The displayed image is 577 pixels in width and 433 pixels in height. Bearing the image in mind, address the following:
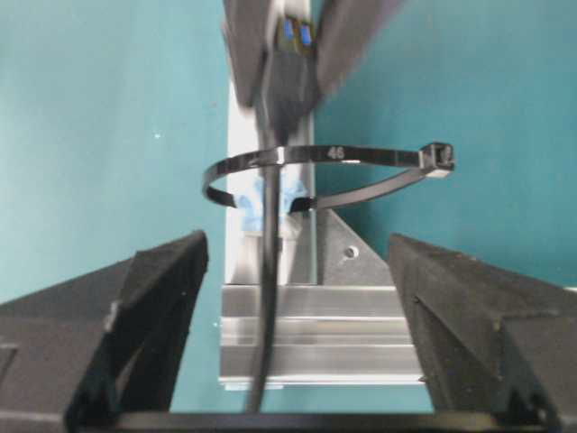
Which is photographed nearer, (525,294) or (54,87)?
(525,294)

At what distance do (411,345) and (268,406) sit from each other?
55 mm

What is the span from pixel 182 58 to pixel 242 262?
102mm

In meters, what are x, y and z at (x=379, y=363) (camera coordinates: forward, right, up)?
(0.182, 0.029, -0.043)

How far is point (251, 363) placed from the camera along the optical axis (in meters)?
0.180

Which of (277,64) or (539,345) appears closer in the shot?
(539,345)

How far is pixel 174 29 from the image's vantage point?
0.247 metres

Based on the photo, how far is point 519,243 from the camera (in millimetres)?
229

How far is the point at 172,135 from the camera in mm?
233

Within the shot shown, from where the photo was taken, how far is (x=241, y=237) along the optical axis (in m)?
0.191

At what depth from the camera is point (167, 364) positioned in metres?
0.129

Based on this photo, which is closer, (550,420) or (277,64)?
(550,420)

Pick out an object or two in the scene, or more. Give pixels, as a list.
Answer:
- wire (268, 297)

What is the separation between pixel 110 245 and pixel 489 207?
0.148m

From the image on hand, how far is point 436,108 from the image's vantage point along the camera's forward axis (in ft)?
0.805

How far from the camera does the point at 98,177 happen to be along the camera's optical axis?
22.5 centimetres

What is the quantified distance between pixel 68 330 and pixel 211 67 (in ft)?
0.576

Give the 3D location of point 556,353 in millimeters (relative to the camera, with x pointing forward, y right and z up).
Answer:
(81, 38, -18)
